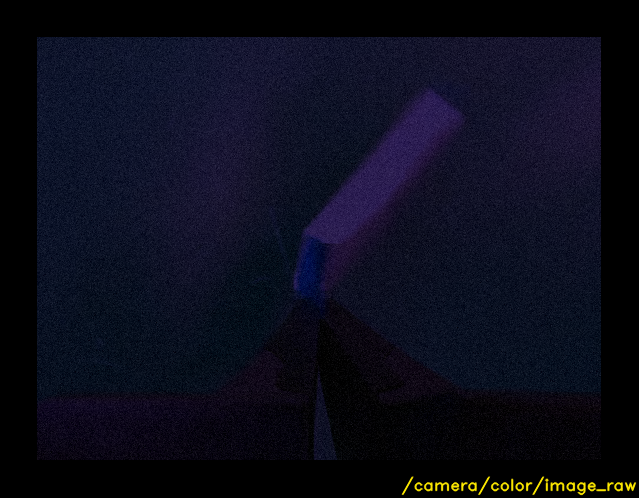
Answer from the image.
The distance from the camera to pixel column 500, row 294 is 17.3 centimetres.
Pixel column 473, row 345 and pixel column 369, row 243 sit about 6.6 centimetres from each other.
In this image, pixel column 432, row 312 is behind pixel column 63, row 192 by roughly 5.9 centimetres.
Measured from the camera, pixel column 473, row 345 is 16.4 centimetres away.
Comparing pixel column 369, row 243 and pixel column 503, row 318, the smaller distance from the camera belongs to pixel column 369, row 243.
